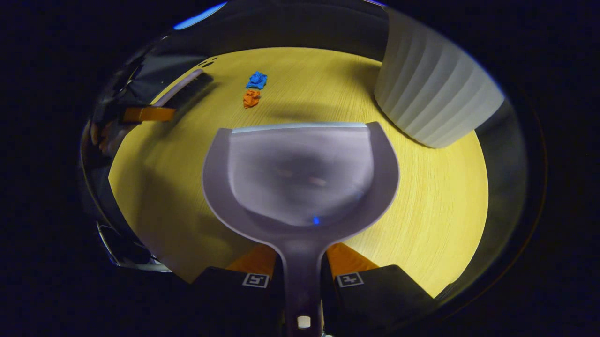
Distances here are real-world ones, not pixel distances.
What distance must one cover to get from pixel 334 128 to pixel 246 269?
0.18 metres

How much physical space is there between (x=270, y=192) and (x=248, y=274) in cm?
10.2

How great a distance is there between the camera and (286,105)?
7.92 inches

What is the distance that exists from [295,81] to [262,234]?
27.3 cm

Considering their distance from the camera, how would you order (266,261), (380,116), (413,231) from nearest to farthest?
(266,261), (413,231), (380,116)

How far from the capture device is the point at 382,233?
5.25 inches

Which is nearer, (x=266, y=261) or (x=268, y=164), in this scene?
(x=266, y=261)

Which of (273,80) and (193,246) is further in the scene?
(273,80)

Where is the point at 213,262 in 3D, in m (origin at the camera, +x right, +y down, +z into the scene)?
(-0.105, 0.124, 0.127)

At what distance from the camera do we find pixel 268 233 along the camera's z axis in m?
0.13

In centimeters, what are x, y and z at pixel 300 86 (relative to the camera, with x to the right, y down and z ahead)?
(-0.1, -16.8, 21.9)

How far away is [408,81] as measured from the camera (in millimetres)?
112

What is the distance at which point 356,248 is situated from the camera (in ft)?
0.43

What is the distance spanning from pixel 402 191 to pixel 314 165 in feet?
0.38

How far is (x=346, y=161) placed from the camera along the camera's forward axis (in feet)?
0.54

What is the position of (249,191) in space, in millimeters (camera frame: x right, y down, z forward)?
(-57, 24, 158)

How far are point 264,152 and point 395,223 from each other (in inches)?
7.05

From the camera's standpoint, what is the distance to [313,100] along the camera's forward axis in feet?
0.67

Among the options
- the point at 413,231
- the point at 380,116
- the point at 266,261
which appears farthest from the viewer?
the point at 380,116

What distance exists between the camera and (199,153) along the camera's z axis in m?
0.18

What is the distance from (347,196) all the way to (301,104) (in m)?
0.16

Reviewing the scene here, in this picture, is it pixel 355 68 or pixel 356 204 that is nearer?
pixel 356 204

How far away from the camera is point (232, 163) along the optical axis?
16.7cm
